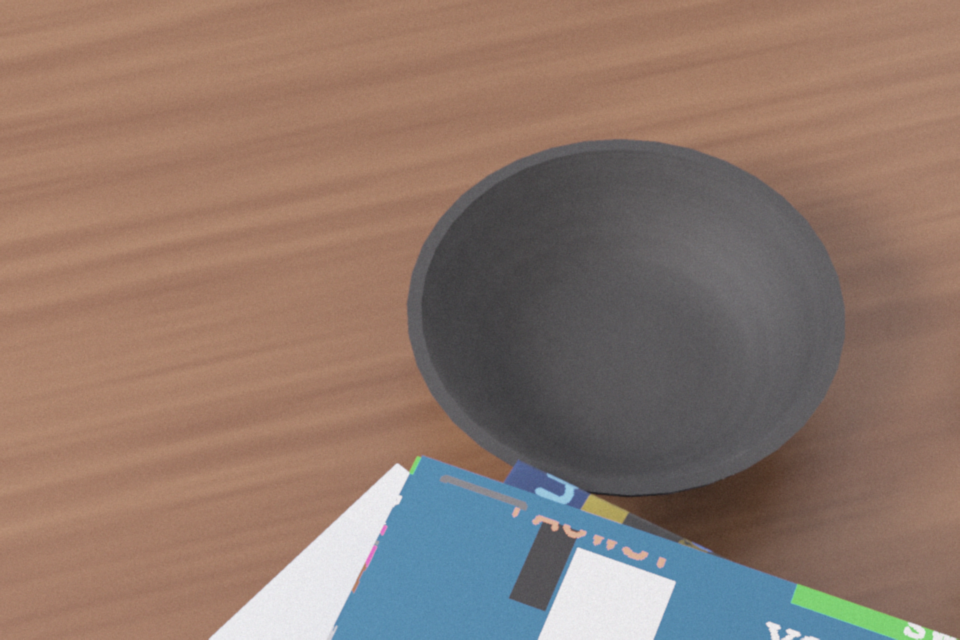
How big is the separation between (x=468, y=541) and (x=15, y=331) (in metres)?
0.147

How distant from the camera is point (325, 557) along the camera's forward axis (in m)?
0.346

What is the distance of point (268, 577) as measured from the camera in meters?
0.395

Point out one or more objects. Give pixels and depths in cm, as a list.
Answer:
- bowl (626, 316): 42.6 cm

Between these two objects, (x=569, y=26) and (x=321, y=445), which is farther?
(x=569, y=26)

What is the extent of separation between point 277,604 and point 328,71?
6.81 inches

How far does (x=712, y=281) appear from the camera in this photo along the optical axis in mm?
428

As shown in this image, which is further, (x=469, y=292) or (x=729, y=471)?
(x=469, y=292)

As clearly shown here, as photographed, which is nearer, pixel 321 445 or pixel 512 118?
pixel 321 445

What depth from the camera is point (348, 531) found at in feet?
1.146

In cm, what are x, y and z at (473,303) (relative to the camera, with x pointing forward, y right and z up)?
(42.0, -0.1, 0.4)

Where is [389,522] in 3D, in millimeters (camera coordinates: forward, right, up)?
(333, -15, -35)

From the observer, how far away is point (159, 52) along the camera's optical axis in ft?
1.572

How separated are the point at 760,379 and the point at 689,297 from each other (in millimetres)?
28

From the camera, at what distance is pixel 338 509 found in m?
0.404

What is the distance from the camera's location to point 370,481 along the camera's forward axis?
0.407m

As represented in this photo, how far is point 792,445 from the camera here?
41.1 centimetres

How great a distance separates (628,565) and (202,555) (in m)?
0.108
